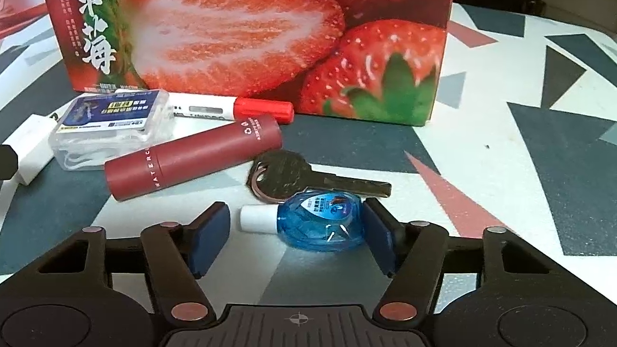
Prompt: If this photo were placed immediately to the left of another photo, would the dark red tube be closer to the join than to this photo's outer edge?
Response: No

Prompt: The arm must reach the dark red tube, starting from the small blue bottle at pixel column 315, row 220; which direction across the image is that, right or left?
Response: Left

